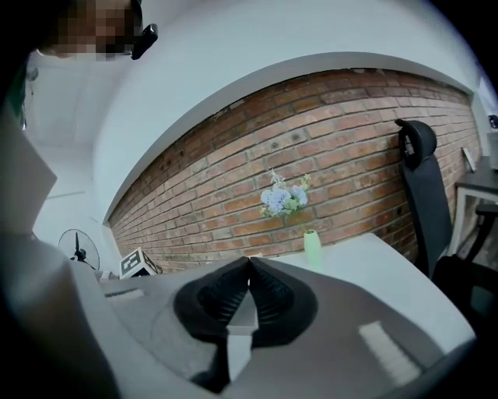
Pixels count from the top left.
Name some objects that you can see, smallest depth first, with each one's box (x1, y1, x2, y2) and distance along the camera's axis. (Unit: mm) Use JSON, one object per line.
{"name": "blue artificial flower", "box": [289, 185, 307, 206], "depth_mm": 308}
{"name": "blue artificial flower", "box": [268, 188, 291, 214], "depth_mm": 308}
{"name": "blue artificial flower", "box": [261, 190, 272, 205], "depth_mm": 336}
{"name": "green vase", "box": [303, 230, 321, 269], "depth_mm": 338}

